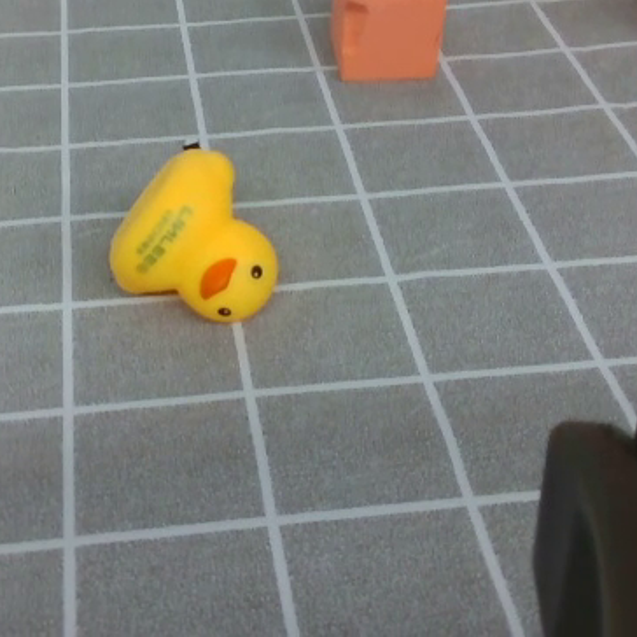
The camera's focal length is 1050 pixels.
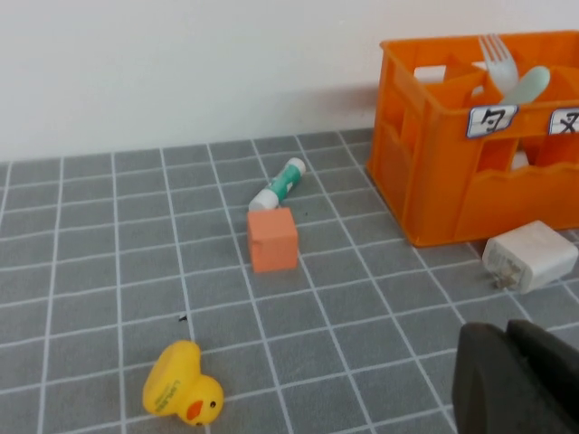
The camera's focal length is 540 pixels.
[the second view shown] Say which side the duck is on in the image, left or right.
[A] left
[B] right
[A] left
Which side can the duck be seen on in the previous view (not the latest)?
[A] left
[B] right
[A] left
